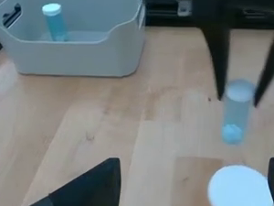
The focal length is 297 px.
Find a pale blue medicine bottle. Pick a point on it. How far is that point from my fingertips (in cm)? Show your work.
Where the fingertips would meet: pixel (197, 172), depth ≈ 11.0 cm
Pale blue medicine bottle: pixel (236, 111), depth ≈ 26.0 cm
Ahead = object depth - fingertip depth = 26.0 - 11.0 = 15.0 cm
Right of the fingertips ≈ 4.9 cm
Down from the fingertips ≈ -2.8 cm
Straight-line distance = sqrt(ahead^2 + right^2 + down^2) = sqrt(15.0^2 + 4.9^2 + (-2.8)^2) = 16.0 cm
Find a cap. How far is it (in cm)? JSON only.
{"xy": [241, 91], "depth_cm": 25.3}
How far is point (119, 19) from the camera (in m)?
0.478
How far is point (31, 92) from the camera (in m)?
0.390
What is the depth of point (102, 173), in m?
0.091
